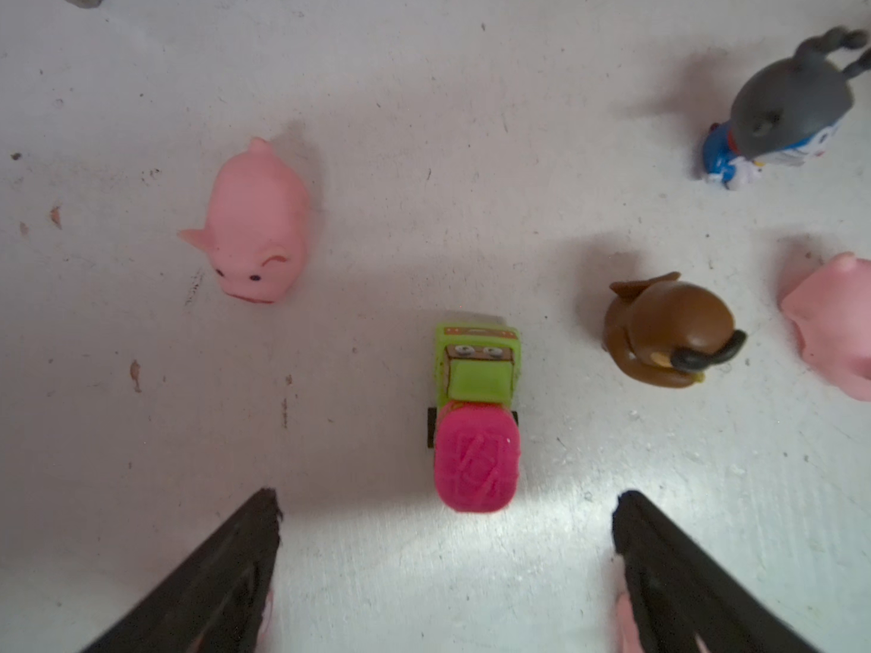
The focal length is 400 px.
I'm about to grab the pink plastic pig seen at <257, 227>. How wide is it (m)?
Looks like 0.038m.
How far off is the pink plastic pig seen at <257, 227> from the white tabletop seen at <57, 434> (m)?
It comes to 0.107m.
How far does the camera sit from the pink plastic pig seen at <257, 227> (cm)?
That's 12.5cm.
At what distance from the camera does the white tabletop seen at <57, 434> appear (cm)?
About 14.4cm from the camera.
